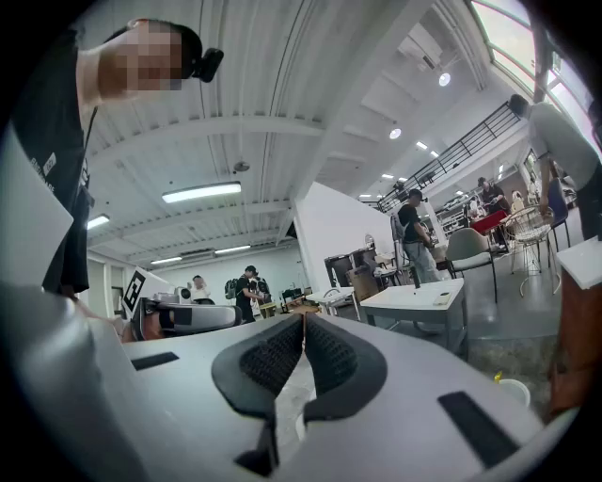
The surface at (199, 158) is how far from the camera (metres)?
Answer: About 1.576 m.
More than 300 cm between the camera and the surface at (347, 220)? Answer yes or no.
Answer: yes
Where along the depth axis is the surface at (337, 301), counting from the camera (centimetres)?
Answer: It's 184.4 cm away.
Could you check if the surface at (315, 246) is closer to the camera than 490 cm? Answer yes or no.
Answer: yes
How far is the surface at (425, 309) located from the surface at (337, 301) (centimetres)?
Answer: It's about 130.9 cm.
